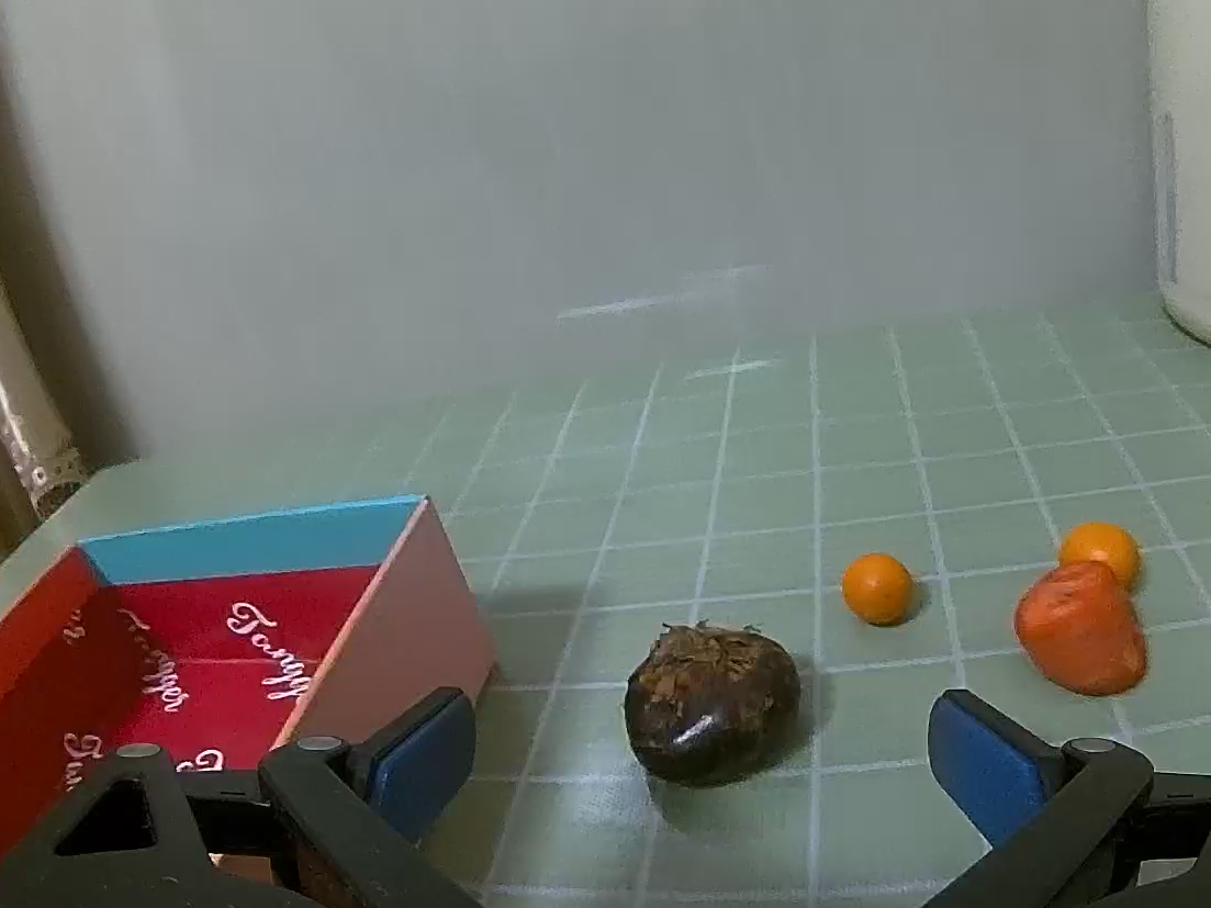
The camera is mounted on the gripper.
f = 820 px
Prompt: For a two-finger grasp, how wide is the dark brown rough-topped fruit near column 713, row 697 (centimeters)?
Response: 3.9cm.

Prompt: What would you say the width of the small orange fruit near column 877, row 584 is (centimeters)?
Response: 1.9cm.

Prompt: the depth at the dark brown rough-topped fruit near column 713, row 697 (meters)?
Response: 0.176m.

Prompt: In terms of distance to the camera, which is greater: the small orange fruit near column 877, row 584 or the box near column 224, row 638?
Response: The box.

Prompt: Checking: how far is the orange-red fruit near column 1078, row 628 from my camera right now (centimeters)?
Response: 17.6cm.

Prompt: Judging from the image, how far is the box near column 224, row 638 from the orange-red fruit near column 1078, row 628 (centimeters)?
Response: 26.5cm.

